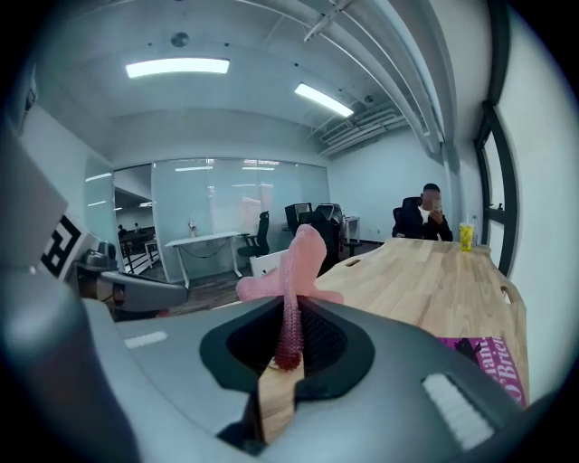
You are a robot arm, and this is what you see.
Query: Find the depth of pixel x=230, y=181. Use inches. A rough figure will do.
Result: It's roughly 102 in from the lens.
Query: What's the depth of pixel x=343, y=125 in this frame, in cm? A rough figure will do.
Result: It's about 256 cm away.
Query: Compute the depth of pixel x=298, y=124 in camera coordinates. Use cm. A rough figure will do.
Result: Around 329 cm.
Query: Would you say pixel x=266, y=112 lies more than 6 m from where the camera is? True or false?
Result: False.
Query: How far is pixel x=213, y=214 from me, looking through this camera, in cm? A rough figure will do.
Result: 245 cm from the camera.
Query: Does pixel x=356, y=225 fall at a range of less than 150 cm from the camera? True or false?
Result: False.
